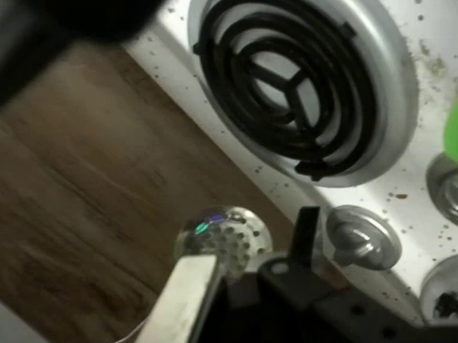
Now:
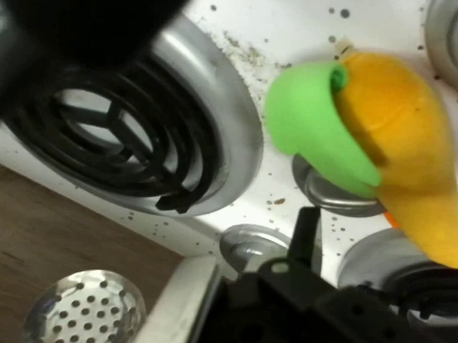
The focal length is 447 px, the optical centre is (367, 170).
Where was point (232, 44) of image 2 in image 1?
[423, 51]
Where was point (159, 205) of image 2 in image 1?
[297, 168]
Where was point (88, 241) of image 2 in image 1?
[218, 180]
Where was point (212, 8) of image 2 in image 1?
[419, 17]
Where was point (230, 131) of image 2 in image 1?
[390, 123]
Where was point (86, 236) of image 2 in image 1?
[217, 176]
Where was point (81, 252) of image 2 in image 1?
[209, 187]
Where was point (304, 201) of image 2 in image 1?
[426, 202]
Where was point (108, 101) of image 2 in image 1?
[296, 70]
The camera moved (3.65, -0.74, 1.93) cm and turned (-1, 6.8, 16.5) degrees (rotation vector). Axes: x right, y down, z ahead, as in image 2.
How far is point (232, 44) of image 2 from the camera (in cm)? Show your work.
In image 1: (423, 51)
Lens distortion: small
Corrected for the turn = (423, 51) rotated by (1, -6.8, -16.5) degrees = (333, 40)
Parallax in x = 333 - 232 = 101 px
Pixels from centre = 333 - 367 = -34 px
Depth = (focal length · move right - pixels from centre · move ahead) / parallax = (447 · 3.65 - (-34) · 1.93) / 101 = (1631.55 - (-65.62)) / 101 = 1697.17 / 101 = 16.8 cm
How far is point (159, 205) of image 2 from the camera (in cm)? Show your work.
In image 1: (297, 168)
Lens distortion: small
Corrected for the turn = (297, 168) rotated by (1, -6.8, -16.5) degrees = (243, 188)
Parallax in x = 243 - 159 = 84 px
Pixels from centre = 243 - 367 = -124 px
Depth = (focal length · move right - pixels from centre · move ahead) / parallax = (447 · 3.65 - (-124) · 1.93) / 84 = (1631.55 - (-239.32)) / 84 = 1870.87 / 84 = 22.3 cm
